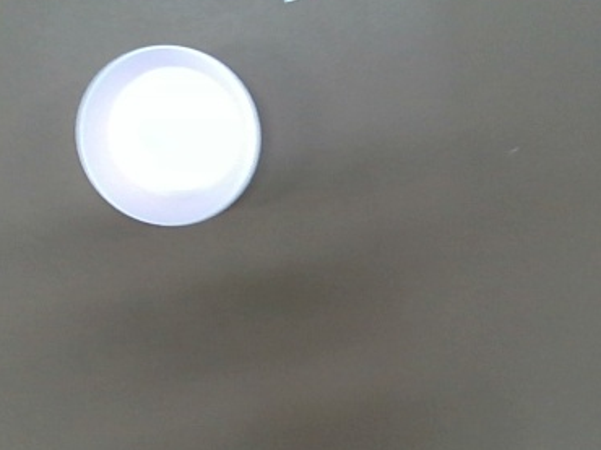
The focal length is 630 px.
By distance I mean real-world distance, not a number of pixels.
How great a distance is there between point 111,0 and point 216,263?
0.666ft

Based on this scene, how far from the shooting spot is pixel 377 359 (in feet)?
1.687

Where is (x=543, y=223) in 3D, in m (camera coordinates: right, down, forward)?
(0.185, -0.001, 0.499)

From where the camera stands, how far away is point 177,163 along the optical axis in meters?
0.456

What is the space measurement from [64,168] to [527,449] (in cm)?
44.5

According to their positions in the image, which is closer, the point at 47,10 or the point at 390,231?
the point at 47,10

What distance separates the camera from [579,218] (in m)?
0.501

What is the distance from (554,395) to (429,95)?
274 millimetres

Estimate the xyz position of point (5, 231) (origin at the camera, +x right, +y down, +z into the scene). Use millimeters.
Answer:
(-222, 5, 457)

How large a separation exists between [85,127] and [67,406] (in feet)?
0.756

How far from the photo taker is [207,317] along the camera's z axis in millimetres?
490

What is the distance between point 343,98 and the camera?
460mm

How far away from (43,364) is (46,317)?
0.135 feet

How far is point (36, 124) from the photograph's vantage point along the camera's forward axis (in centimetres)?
44.1

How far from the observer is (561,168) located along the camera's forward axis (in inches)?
19.29

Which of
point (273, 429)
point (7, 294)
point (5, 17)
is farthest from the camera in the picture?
point (273, 429)

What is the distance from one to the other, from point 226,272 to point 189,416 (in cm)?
12.9

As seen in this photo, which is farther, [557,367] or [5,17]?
[557,367]

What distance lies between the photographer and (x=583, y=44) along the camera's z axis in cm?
46.9

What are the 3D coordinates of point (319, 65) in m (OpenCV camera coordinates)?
(0.012, -0.113, 0.453)

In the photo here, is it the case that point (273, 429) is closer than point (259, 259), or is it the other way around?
point (259, 259)

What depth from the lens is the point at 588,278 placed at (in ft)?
1.689

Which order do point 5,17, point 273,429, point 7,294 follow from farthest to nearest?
point 273,429 > point 7,294 > point 5,17
